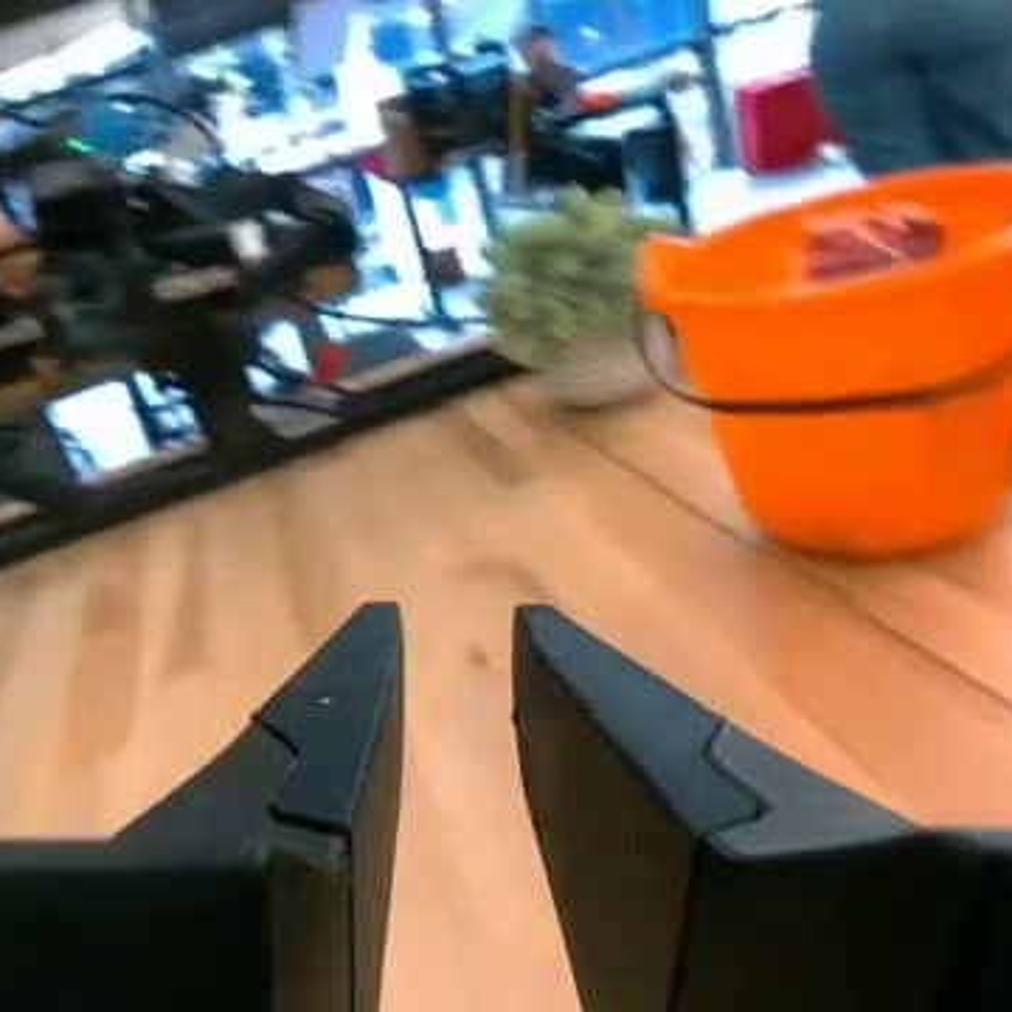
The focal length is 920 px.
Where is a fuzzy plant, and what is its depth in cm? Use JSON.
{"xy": [560, 296], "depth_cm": 59.5}
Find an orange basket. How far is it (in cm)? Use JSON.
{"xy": [867, 375], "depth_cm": 33.0}
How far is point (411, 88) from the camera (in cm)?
429.3
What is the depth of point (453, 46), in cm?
443.9
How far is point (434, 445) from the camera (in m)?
0.69
